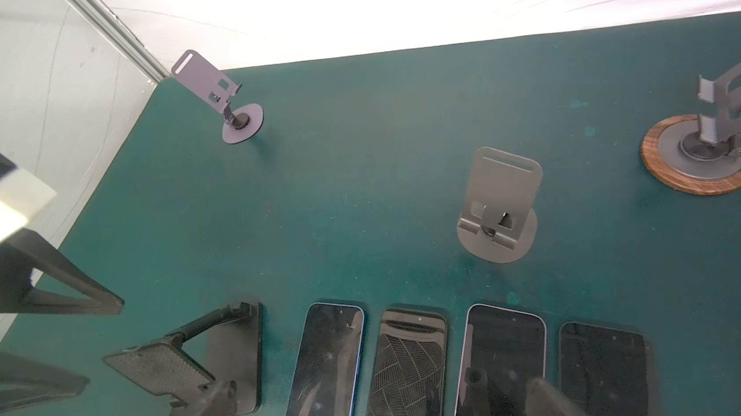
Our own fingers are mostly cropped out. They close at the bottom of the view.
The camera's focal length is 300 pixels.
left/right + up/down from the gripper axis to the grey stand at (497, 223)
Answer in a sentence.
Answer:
The alignment correction needed for the grey stand at (497, 223) in the tool frame is 11.5 centimeters right and 3.5 centimeters down.
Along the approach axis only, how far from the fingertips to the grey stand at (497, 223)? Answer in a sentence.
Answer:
The forward distance from the fingertips along the tool axis to the grey stand at (497, 223) is 19.0 centimeters.
